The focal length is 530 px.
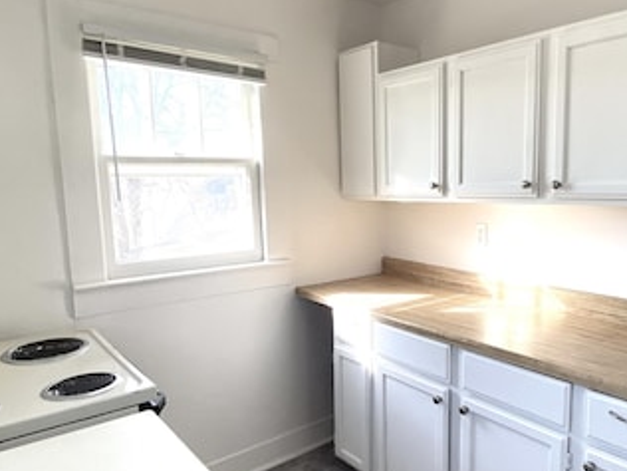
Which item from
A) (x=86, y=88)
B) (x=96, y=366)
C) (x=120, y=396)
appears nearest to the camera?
(x=120, y=396)

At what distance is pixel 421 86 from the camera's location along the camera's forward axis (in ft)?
7.73

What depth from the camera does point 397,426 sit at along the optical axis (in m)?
2.22

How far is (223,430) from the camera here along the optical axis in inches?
104

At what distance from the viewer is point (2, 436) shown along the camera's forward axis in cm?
141

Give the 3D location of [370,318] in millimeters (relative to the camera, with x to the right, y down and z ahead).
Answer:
(261, 366, 2305)

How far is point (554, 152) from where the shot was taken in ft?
6.09

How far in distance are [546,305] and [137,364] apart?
70.9 inches

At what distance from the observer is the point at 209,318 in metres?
2.56

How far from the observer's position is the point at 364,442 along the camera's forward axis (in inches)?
95.8

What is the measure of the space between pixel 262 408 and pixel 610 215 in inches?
74.3

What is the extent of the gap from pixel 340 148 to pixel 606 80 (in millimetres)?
1462

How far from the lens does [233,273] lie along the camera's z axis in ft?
8.51

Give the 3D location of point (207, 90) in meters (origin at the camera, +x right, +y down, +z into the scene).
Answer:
(-0.46, -0.66, 2.53)

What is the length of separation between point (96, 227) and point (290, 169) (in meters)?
0.94

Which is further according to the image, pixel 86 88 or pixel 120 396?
pixel 86 88

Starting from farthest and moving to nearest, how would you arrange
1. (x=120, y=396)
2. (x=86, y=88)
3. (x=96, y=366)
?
(x=86, y=88)
(x=96, y=366)
(x=120, y=396)

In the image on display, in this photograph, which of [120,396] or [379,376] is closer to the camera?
[120,396]

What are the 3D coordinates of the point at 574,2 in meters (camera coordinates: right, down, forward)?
(1.08, -0.95, 2.08)

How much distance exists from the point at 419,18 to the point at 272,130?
989mm

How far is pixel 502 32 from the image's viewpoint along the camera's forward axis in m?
2.36

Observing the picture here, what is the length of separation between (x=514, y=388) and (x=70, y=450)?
129 centimetres

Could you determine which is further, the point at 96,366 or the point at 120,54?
the point at 120,54
